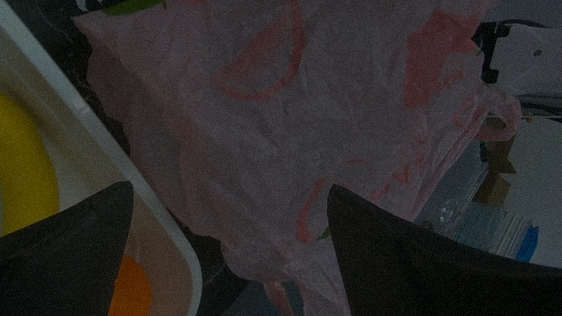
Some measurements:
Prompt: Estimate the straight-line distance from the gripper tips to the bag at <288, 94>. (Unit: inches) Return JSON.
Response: {"answer_in": 2.2}

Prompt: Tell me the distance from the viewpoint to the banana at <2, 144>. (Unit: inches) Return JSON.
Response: {"answer_in": 8.0}

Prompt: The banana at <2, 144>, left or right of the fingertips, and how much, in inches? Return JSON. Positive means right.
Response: {"right_in": -5.1}

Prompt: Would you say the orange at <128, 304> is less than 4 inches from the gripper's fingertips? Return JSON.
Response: {"answer": false}

